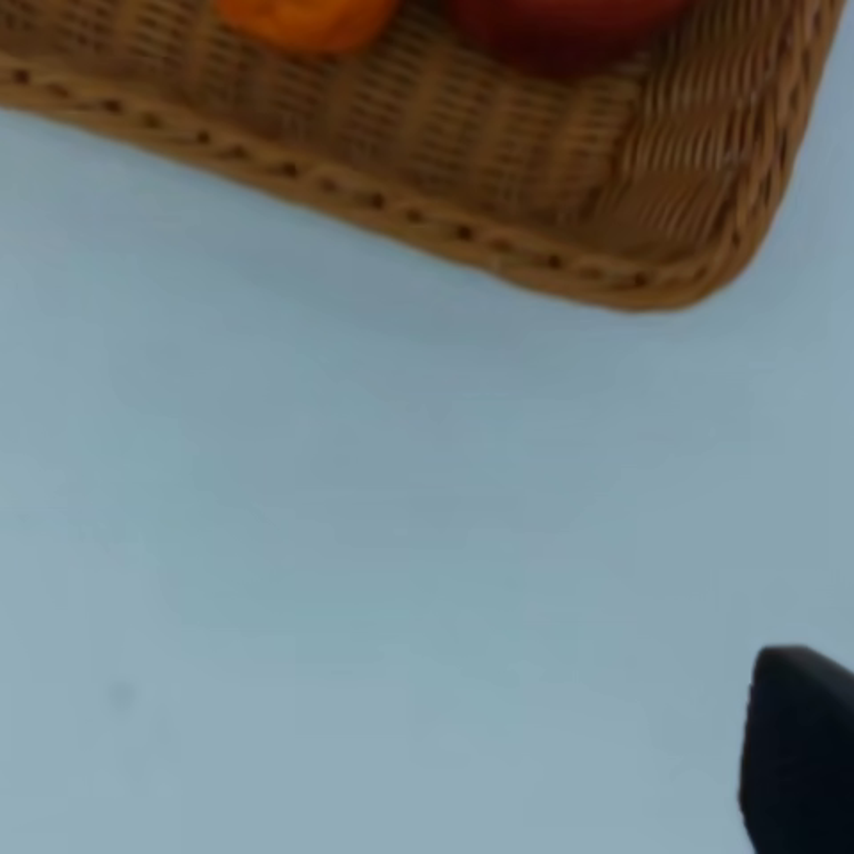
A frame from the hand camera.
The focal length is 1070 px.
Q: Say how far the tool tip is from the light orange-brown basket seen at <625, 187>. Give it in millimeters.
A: 265
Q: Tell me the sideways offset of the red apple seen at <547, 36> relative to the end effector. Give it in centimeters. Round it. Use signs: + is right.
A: 7
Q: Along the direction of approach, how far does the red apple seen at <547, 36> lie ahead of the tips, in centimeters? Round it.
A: 24
